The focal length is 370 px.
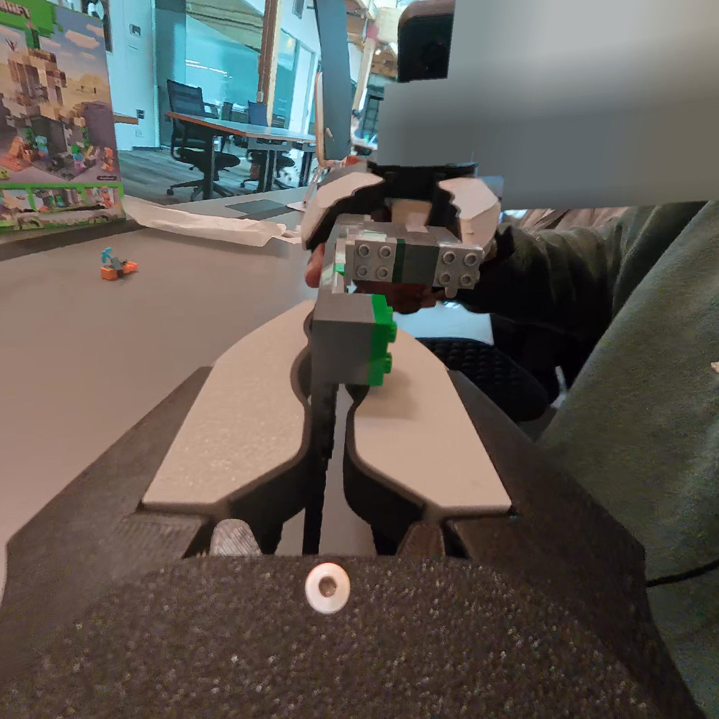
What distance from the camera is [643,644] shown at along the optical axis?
0.177 ft

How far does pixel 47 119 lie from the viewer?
0.437m

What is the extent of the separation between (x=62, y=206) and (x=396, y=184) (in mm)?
529

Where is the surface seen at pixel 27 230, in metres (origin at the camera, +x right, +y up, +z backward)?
(-0.459, 0.180, -0.464)

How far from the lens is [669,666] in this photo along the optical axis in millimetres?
52

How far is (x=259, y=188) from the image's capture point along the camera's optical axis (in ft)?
13.167

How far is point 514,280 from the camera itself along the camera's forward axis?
0.357m

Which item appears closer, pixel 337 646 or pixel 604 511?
pixel 337 646

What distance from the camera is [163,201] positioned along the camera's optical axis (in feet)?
10.535

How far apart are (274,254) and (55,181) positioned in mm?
319

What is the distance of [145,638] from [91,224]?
26.48 inches

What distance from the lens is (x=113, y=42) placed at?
14.003ft

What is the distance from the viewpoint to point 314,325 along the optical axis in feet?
0.255

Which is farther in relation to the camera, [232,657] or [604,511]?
[604,511]

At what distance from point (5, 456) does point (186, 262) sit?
34.8 centimetres

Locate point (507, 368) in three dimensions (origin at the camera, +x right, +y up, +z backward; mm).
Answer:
(154, -6, -403)

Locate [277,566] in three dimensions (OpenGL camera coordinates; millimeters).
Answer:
(-12, -28, -53)

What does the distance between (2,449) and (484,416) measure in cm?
27.3

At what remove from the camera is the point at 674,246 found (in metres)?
0.214
